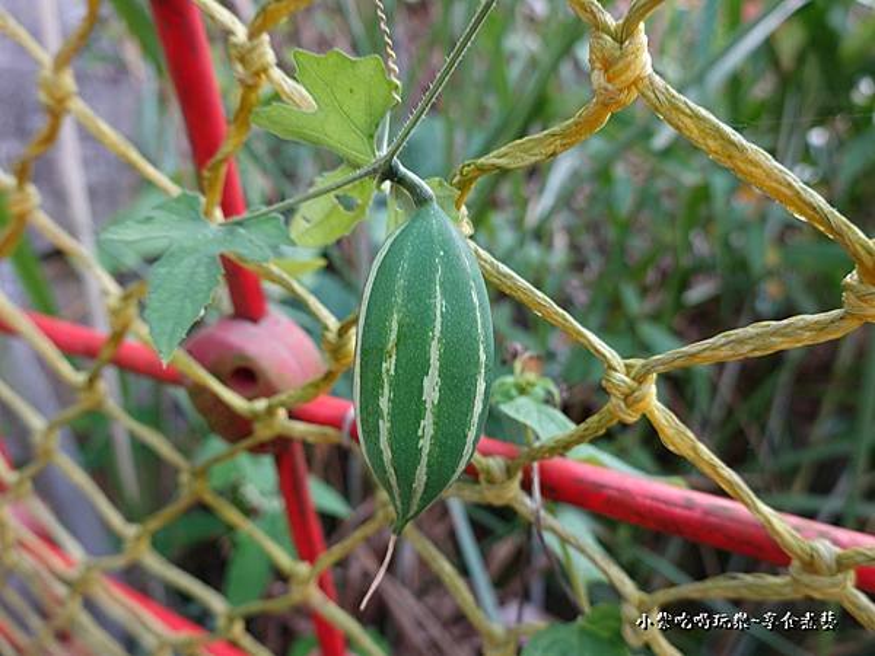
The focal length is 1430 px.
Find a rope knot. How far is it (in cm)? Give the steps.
Pixel: (619, 67)
Edges: (608, 110), (639, 25)
Span in the image = sqrt((639 - 608)^2 + (110 - 25)^2) = 90 px
Physical span ≈ 1.7 cm
Distance = focal length * physical span / span in the image = 1430 * 1.7 / 90 = 27.0 cm
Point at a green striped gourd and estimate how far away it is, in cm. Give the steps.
Pixel: (423, 360)
Edges: (397, 532), (432, 200)
Span in the image = sqrt((432 - 397)^2 + (532 - 200)^2) = 334 px
Physical span ≈ 6.4 cm
Distance = focal length * physical span / span in the image = 1430 * 6.4 / 334 = 27.4 cm
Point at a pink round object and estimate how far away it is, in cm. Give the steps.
Pixel: (250, 366)
Edges: (193, 403), (304, 331)
Span in the image = sqrt((304 - 193)^2 + (403 - 331)^2) = 132 px
Physical span ≈ 3.6 cm
Distance = focal length * physical span / span in the image = 1430 * 3.6 / 132 = 39.0 cm
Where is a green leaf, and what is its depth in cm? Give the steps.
Pixel: (190, 260)
Edges: (143, 312), (277, 215)
Span in the image = sqrt((277 - 143)^2 + (312 - 215)^2) = 165 px
Physical span ≈ 3.7 cm
Distance = focal length * physical span / span in the image = 1430 * 3.7 / 165 = 32.1 cm
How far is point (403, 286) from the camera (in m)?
0.273
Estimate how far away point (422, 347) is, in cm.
27.3
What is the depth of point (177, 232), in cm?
32.7
